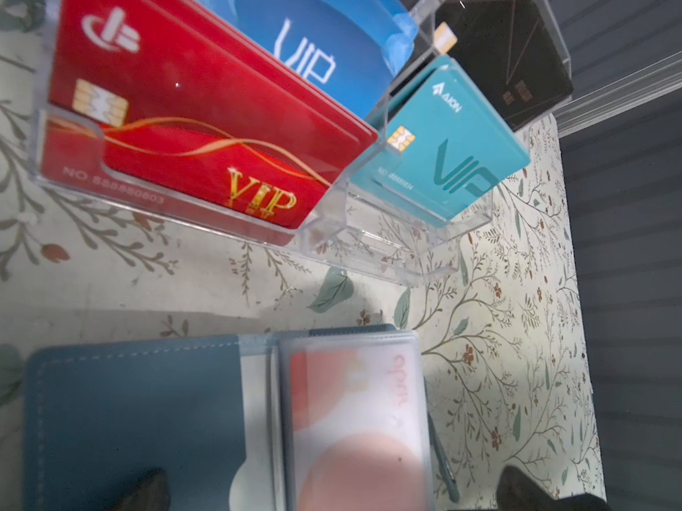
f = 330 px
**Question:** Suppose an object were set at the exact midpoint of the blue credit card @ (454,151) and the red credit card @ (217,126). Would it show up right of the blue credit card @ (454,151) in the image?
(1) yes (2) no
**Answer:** 2

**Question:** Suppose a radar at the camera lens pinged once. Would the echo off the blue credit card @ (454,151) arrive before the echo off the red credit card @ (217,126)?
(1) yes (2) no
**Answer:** 2

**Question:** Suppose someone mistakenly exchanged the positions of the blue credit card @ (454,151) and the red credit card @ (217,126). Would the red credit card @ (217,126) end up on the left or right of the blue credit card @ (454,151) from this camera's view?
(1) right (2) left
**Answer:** 1

